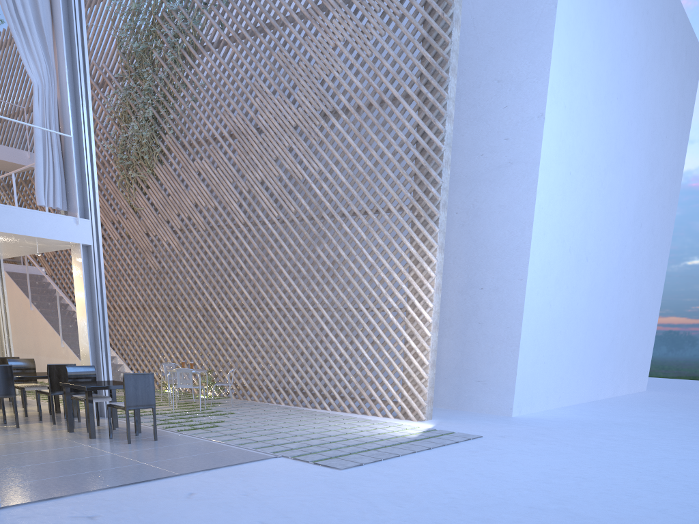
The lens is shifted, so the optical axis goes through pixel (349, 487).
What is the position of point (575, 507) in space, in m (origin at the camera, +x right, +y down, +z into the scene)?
(0.96, 0.09, 2.40)

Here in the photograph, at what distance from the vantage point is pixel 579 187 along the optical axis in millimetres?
5410

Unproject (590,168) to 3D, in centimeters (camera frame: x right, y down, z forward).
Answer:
(237, -314, 552)

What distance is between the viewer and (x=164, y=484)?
8.31 feet

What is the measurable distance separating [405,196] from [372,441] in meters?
2.15

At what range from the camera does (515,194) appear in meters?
4.87

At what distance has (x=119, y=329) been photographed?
668 centimetres

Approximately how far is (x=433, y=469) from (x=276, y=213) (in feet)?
11.1

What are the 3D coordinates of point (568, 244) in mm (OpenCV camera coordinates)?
(2131, -2370, 5471)

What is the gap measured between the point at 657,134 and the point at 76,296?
709 cm

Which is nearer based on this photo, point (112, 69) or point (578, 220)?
point (578, 220)

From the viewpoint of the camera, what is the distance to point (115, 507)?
2191 mm

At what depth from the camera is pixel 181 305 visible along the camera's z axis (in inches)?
240

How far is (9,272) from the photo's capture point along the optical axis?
271 inches

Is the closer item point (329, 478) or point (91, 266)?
point (329, 478)

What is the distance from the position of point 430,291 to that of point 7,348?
400 centimetres

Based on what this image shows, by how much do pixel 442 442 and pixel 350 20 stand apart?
136 inches

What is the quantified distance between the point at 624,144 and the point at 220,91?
4.28 meters

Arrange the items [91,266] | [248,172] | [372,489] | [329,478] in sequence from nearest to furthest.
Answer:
[372,489], [329,478], [91,266], [248,172]

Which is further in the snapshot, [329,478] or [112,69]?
[112,69]

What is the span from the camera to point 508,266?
16.5 feet

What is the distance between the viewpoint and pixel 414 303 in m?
4.53

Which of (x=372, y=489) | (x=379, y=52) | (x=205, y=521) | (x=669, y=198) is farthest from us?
(x=669, y=198)
